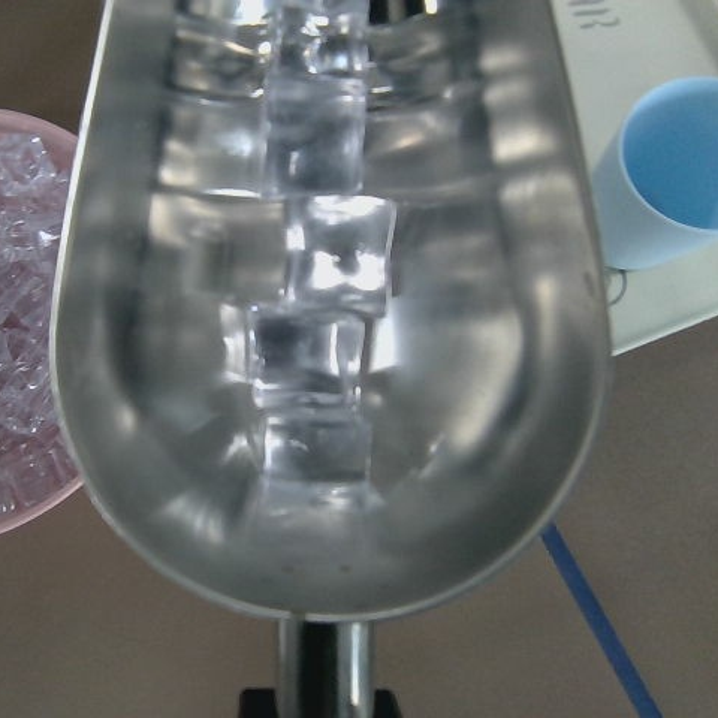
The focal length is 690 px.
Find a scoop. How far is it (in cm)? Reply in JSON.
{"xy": [477, 377], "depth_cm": 13.8}
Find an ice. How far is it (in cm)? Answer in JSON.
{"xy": [332, 283], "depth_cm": 14.4}
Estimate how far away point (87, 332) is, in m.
0.136
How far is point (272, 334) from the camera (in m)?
0.140
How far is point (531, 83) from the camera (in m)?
0.165
